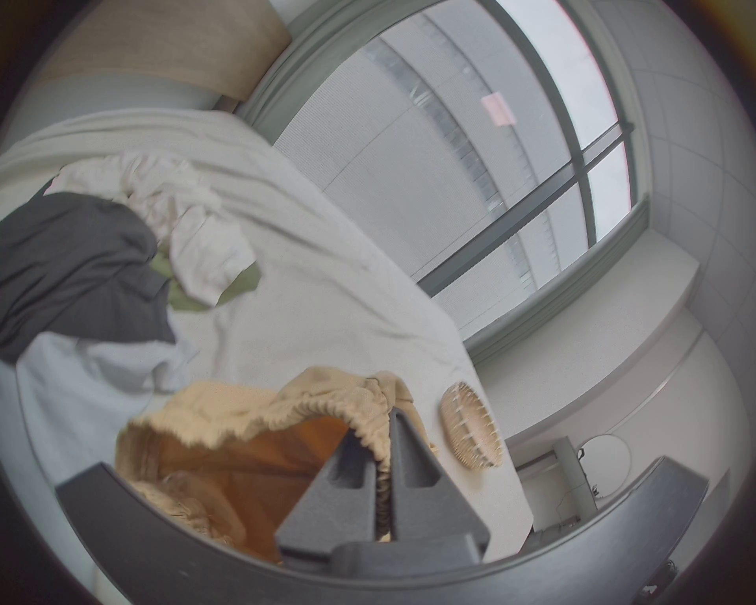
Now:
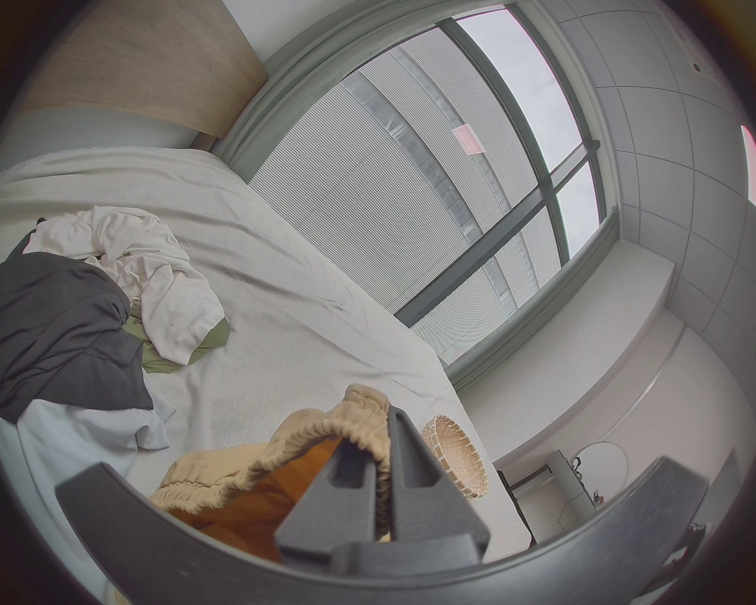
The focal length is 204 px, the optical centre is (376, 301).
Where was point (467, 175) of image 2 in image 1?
[496, 147]
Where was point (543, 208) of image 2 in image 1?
[573, 186]
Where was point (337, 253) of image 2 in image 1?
[359, 219]
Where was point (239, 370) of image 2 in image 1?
[270, 315]
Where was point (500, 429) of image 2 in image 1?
[510, 408]
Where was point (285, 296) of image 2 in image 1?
[313, 251]
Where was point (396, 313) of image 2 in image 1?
[418, 282]
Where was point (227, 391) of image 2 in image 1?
[257, 334]
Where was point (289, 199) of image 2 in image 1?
[313, 163]
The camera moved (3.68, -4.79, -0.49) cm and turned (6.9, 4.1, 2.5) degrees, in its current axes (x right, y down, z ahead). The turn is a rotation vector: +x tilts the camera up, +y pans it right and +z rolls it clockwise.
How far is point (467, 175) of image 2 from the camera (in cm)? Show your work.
In image 1: (496, 147)
Lens distortion: too large to triangulate
Estimated depth ~ 114.1 cm
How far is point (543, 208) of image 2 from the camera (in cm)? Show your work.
In image 1: (573, 186)
Lens distortion: too large to triangulate
Estimated depth ~ 123.5 cm
